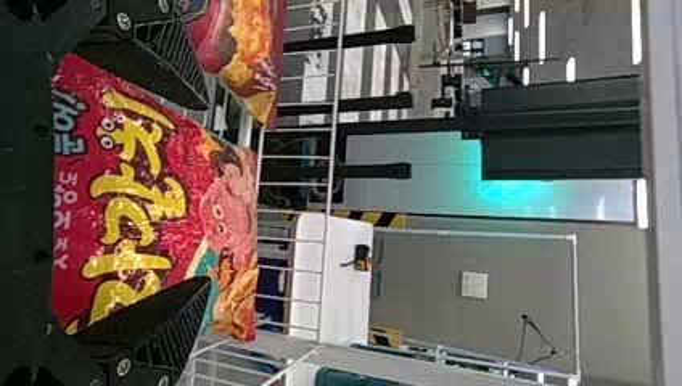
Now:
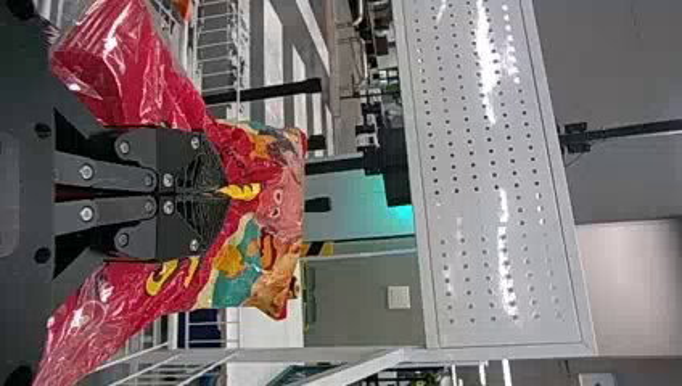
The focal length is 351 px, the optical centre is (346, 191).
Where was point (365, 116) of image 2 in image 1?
[444, 89]
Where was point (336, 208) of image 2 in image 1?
[418, 176]
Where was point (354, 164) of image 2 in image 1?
[450, 125]
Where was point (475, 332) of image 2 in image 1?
out of view
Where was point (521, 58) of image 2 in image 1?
out of view
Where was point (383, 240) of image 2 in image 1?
[463, 219]
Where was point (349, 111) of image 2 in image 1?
[428, 81]
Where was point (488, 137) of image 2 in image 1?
out of view
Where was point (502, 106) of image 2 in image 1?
out of view
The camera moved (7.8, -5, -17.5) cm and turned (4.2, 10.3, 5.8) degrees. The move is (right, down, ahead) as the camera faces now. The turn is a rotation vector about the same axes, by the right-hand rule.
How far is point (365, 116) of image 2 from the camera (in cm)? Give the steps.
Same point in image 1: (444, 89)
Lens distortion: small
With the camera's turn undone = (444, 89) rotated by (-4.2, -10.3, -5.8) degrees = (369, 113)
Disparity in x = 369 - 365 = 4 px, too small to triangulate
Depth ≈ 898.8 cm
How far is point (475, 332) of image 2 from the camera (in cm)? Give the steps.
Same point in image 1: out of view, so can't triangulate
Depth ≈ 41.1 cm
